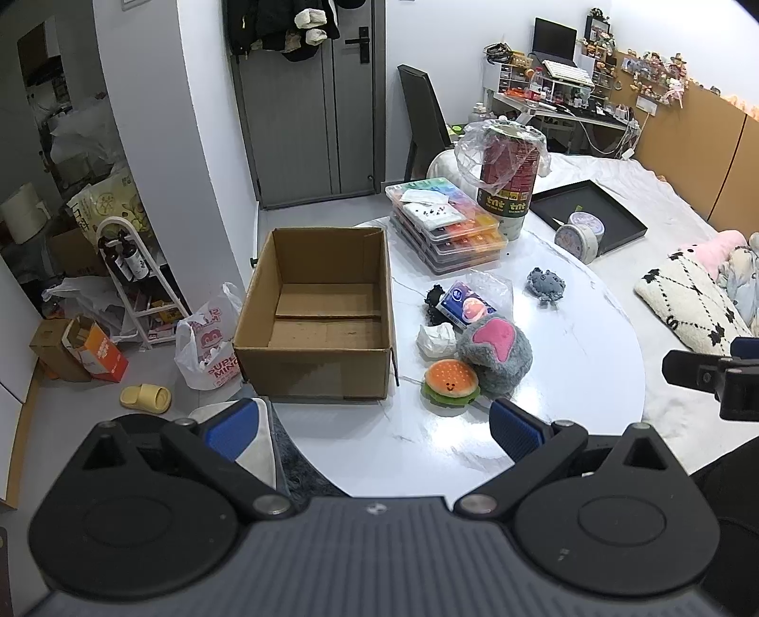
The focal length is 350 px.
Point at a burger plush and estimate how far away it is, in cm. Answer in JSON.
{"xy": [451, 382], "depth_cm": 37.5}
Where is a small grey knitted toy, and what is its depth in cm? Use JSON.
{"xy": [499, 352], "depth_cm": 35.7}
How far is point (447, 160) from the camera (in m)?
1.420
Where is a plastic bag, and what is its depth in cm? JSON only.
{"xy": [499, 144], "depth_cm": 48.1}
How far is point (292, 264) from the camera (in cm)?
49.2
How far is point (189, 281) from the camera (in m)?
1.166
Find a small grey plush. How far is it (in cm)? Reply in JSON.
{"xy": [546, 285], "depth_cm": 50.5}
